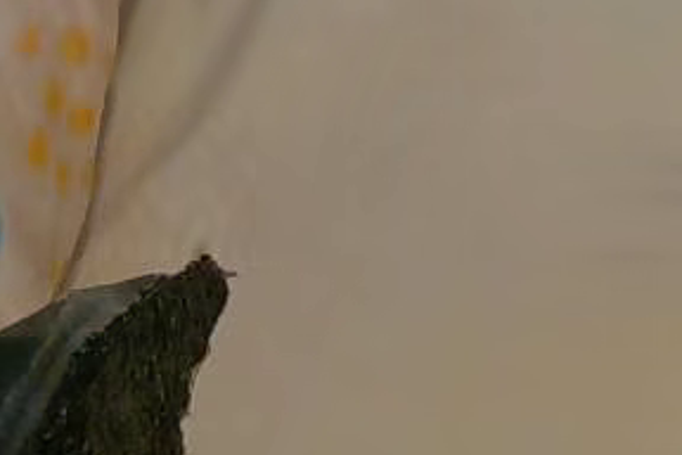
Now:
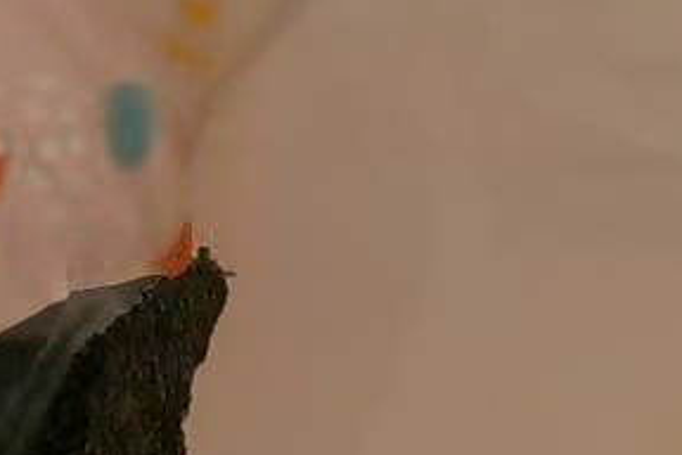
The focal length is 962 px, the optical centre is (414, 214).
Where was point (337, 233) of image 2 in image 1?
[236, 368]
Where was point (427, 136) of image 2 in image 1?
[343, 254]
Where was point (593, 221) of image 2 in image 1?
[533, 347]
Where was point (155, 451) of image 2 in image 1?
on the gripper
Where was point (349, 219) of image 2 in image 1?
[250, 351]
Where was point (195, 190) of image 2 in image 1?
hidden
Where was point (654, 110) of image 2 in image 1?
[600, 219]
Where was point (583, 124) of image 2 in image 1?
[520, 236]
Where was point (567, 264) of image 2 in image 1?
[504, 398]
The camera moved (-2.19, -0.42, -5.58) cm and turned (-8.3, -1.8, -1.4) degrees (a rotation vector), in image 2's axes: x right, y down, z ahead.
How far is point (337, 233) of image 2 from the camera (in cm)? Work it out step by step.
Match in image 1: (236, 368)
Lens distortion: small
Corrected for the turn = (236, 368) rotated by (8.3, 1.8, 1.4) degrees = (267, 223)
Disparity in x = 267 - 337 = -70 px
Pixels from centre = 267 - 414 = -147 px
Depth = (focal length * move right - pixels from centre * move ahead) / disparity = (962 * (-2.19) - (-147) * (-5.58)) / (-70) = (-2106.78 - 820.26) / (-70) = -2927.04 / (-70) = 41.8 cm
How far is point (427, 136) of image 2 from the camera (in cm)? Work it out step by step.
Match in image 1: (343, 254)
Lens distortion: small
Corrected for the turn = (343, 254) rotated by (8.3, 1.8, 1.4) degrees = (374, 113)
Disparity in x = 374 - 427 = -53 px
Pixels from centre = 374 - 414 = -40 px
Depth = (focal length * move right - pixels from centre * move ahead) / disparity = (962 * (-2.19) - (-40) * (-5.58)) / (-53) = (-2106.78 - 223.2) / (-53) = -2329.98 / (-53) = 44.0 cm
